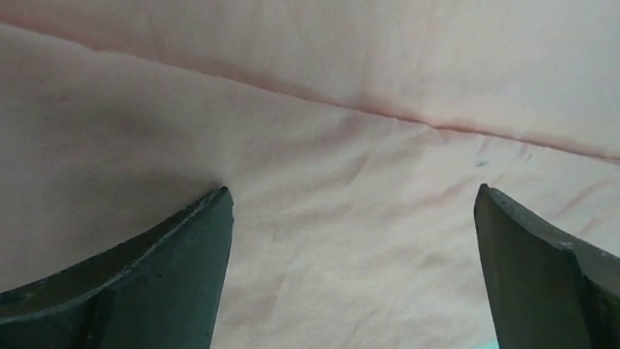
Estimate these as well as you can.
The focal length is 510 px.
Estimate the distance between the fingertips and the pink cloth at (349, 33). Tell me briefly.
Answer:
5.1 centimetres in a straight line.
